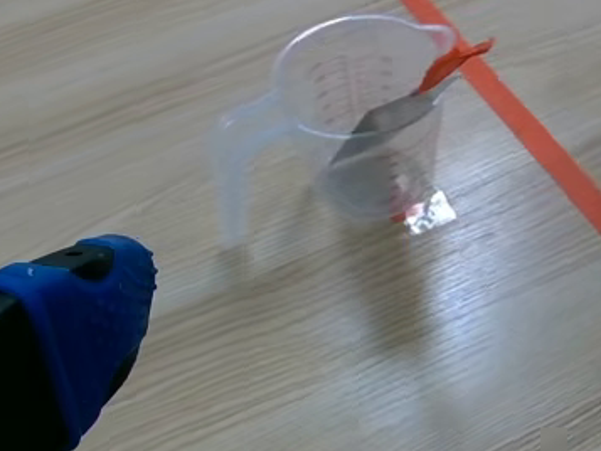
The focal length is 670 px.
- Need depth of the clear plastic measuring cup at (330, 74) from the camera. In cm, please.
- 37.8 cm
